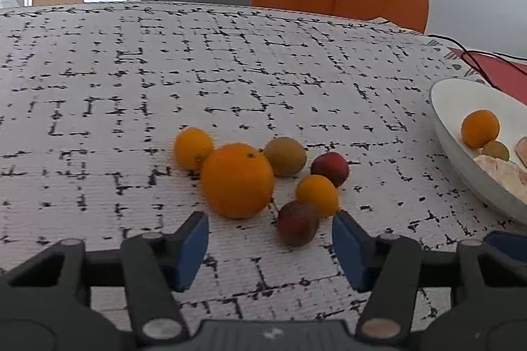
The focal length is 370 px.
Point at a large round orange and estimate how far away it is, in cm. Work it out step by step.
Location: (235, 175)
Edges: (222, 146), (252, 216)
Apparent size = √((252 − 222)² + (216 − 146)²) = 76 px
Actual size ≈ 4.1 cm
Distance from the camera = focal length × actual size ÷ apparent size = 370 × 4.1 ÷ 76 = 20.0 cm
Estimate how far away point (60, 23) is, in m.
0.348
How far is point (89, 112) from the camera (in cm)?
24.2
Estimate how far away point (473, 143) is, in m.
0.311
